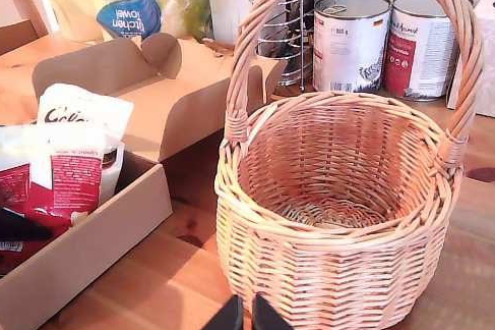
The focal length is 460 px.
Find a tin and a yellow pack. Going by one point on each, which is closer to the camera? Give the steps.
Tin: at (352, 42), depth ≈ 60.4 cm
Yellow pack: at (133, 3), depth ≈ 78.2 cm
Compare the depths: 60.4 < 78.2
Closer: tin
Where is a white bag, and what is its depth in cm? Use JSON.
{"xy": [82, 111], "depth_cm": 48.9}
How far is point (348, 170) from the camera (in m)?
0.470
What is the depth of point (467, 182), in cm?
50.5
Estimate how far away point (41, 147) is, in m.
0.413
